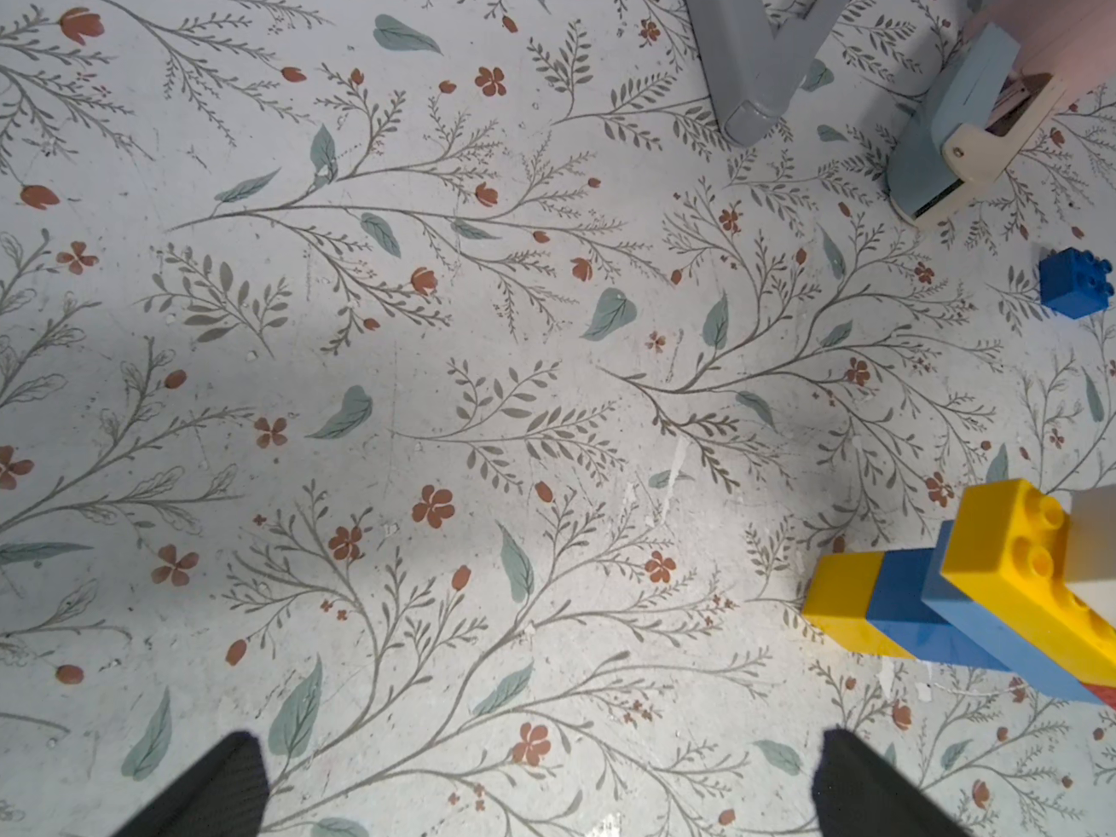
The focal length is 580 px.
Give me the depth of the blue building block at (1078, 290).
The estimated depth of the blue building block at (1078, 290) from the camera is 0.37 m.

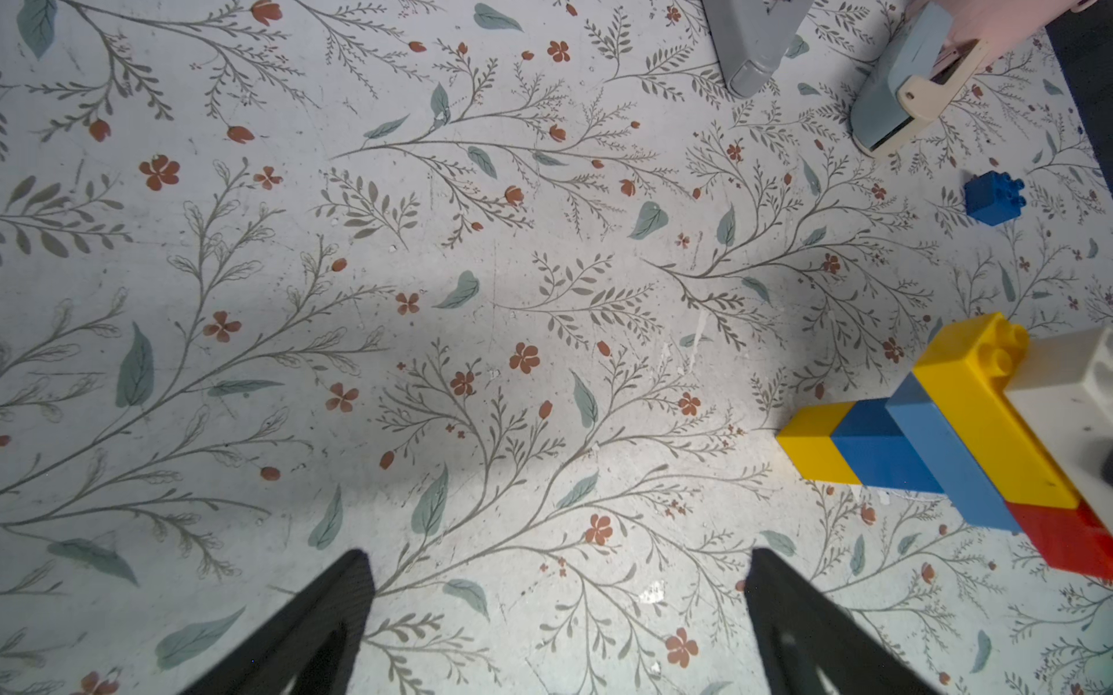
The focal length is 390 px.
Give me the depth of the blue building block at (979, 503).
The estimated depth of the blue building block at (979, 503) from the camera is 0.17 m.

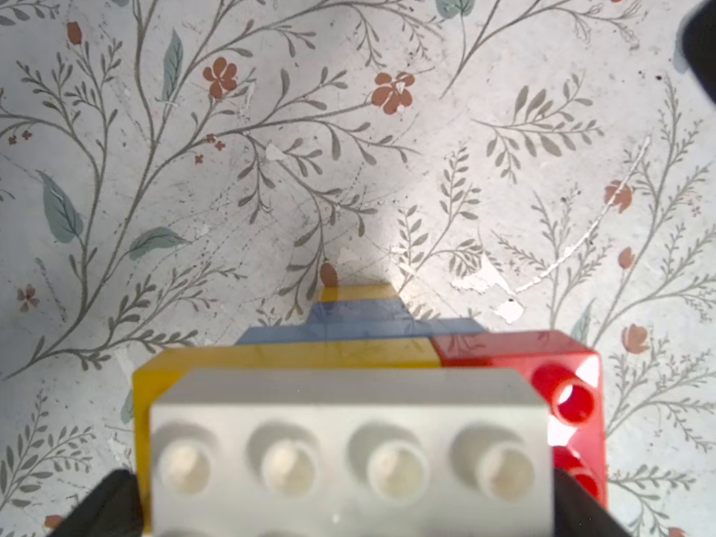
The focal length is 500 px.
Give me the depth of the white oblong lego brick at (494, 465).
The estimated depth of the white oblong lego brick at (494, 465) from the camera is 0.08 m.

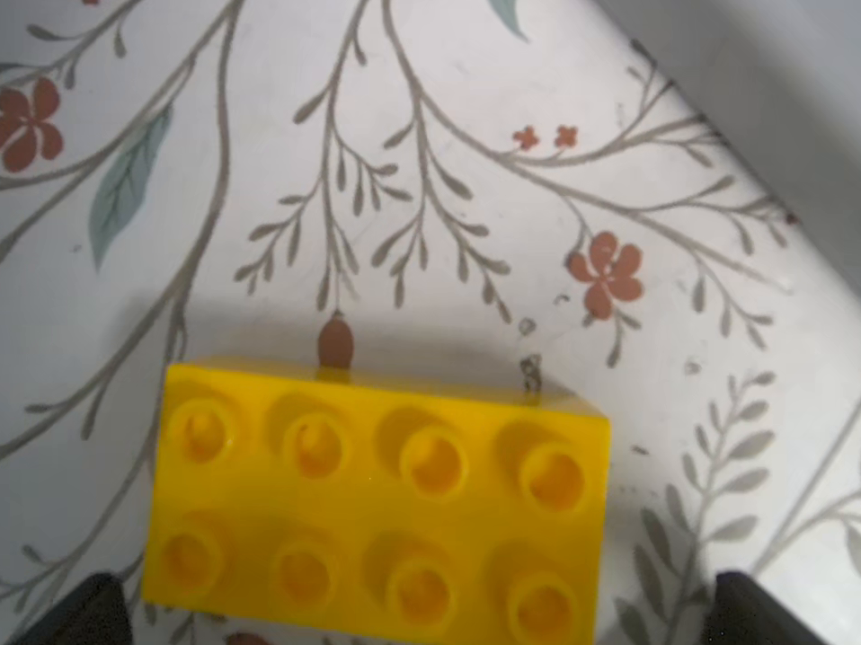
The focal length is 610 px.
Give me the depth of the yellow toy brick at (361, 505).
The estimated depth of the yellow toy brick at (361, 505) from the camera is 0.09 m.

